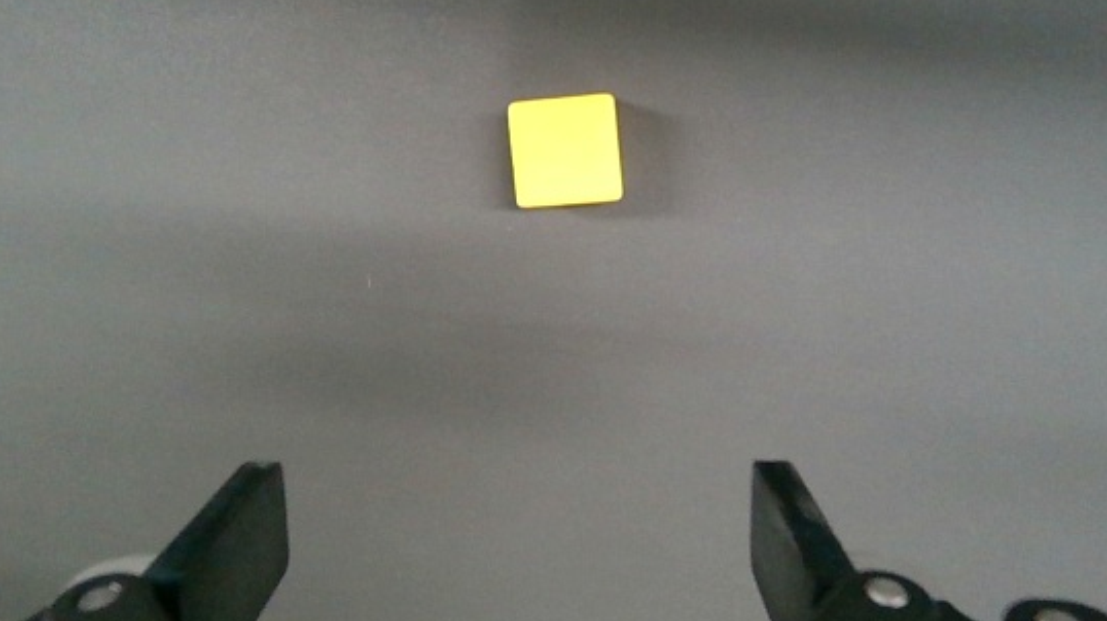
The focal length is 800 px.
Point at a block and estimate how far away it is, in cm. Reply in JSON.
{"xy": [564, 134], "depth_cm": 37.3}
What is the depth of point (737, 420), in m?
0.43
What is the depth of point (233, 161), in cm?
43.6
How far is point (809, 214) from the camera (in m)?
0.42
